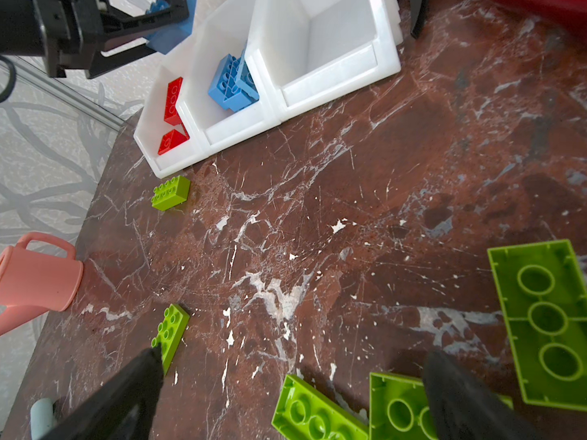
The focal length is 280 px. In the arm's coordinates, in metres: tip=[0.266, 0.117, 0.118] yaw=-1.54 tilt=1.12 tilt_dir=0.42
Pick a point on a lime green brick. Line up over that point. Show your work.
Lime green brick: pixel (400, 417)
Spot straight below the gripper: (394, 365)
Offset right in the picture ~ 0.005 m
Offset up in the picture ~ -0.022 m
Picture right, in the arm's axes = (cos(yaw), sin(yaw)) = (cos(-1.54), sin(-1.54)) = (0.031, -1.000)
Picture up, in the arm's axes = (-sin(yaw), cos(yaw)) = (1.000, 0.031)
Move = offset right * picture right + offset up * picture up = 0.005 * (0.031, -1.000) + (-0.022) * (1.000, 0.031) = (-0.022, -0.006) m
Goal = tip + move = (0.266, 0.117) + (-0.022, -0.006) = (0.244, 0.111) m
Length of the move = sqrt((-0.022)**2 + (-0.006)**2) = 0.023 m
Lined up before the move (within 0.02 m)? 0.023 >= 0.02, so no
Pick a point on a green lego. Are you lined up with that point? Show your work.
Green lego: pixel (563, 358)
Spot straight below the gripper: (394, 365)
Offset right in the picture ~ 0.079 m
Offset up in the picture ~ 0.002 m
Picture right, in the arm's axes = (cos(yaw), sin(yaw)) = (cos(-1.54), sin(-1.54)) = (0.031, -1.000)
Picture up, in the arm's axes = (-sin(yaw), cos(yaw)) = (1.000, 0.031)
Move = offset right * picture right + offset up * picture up = 0.079 * (0.031, -1.000) + 0.002 * (1.000, 0.031) = (0.004, -0.079) m
Goal = tip + move = (0.266, 0.117) + (0.004, -0.079) = (0.270, 0.038) m
Length of the move = sqrt(0.004**2 + (-0.079)**2) = 0.079 m
Lined up (within 0.02 m)? 0.079 >= 0.02, so no
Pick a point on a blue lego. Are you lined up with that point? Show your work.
Blue lego: pixel (164, 39)
Spot straight below the gripper: (394, 365)
Offset right in the picture ~ -0.108 m
Offset up in the picture ~ 0.237 m
Picture right, in the arm's axes = (cos(yaw), sin(yaw)) = (cos(-1.54), sin(-1.54)) = (0.031, -1.000)
Picture up, in the arm's axes = (-sin(yaw), cos(yaw)) = (1.000, 0.031)
Move = offset right * picture right + offset up * picture up = -0.108 * (0.031, -1.000) + 0.237 * (1.000, 0.031) = (0.234, 0.115) m
Goal = tip + move = (0.266, 0.117) + (0.234, 0.115) = (0.500, 0.232) m
Length of the move = sqrt(0.234**2 + 0.115**2) = 0.261 m
Lined up (within 0.02 m)? 0.261 >= 0.02, so no
